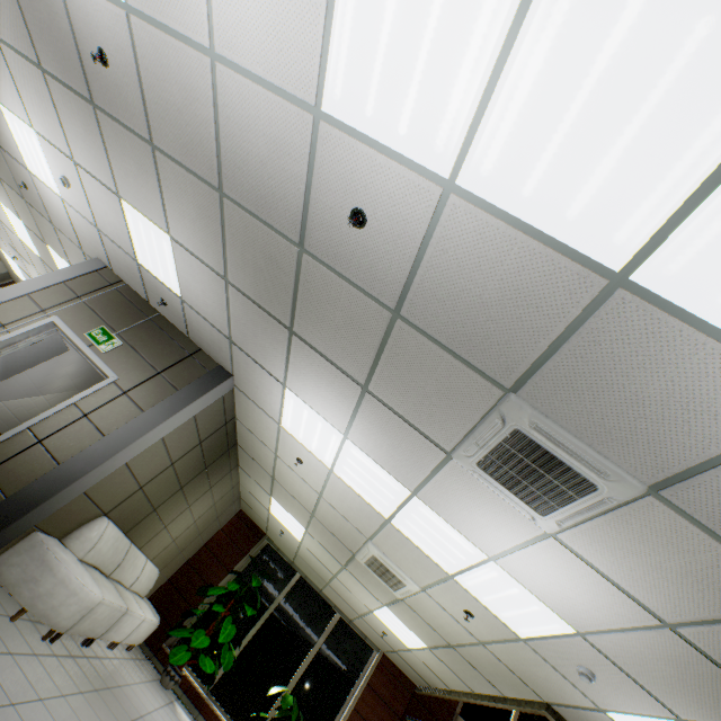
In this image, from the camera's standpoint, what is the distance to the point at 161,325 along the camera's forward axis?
5668 millimetres

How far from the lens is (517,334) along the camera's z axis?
7.37 feet

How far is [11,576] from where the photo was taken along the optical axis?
3.73 metres

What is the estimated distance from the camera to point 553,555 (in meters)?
3.13

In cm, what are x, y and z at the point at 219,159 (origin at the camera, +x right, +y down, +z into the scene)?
(-121, -172, 309)

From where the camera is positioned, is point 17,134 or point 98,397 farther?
point 17,134

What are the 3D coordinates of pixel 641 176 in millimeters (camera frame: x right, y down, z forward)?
(1191, -780, 1527)

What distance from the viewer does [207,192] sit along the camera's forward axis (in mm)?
3398

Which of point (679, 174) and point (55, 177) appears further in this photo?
point (55, 177)

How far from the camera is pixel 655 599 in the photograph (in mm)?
2699

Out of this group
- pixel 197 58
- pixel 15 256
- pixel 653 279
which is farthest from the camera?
pixel 15 256

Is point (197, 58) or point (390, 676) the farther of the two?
point (390, 676)

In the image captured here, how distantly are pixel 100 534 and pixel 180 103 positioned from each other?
5170 millimetres

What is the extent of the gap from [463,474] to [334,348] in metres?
1.68

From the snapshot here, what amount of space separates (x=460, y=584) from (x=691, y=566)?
272 centimetres

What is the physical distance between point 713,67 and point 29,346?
721 centimetres

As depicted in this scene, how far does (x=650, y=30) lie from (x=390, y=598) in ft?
24.2

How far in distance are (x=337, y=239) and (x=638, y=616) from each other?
3.83m

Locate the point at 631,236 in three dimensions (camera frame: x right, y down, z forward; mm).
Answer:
(1243, -571, 1653)

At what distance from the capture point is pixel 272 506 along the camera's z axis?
788cm

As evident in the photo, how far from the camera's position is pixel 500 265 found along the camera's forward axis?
6.84 ft

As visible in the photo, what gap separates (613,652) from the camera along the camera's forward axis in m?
3.33

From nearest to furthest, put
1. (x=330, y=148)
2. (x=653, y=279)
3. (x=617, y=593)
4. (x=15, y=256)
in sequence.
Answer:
1. (x=653, y=279)
2. (x=330, y=148)
3. (x=617, y=593)
4. (x=15, y=256)
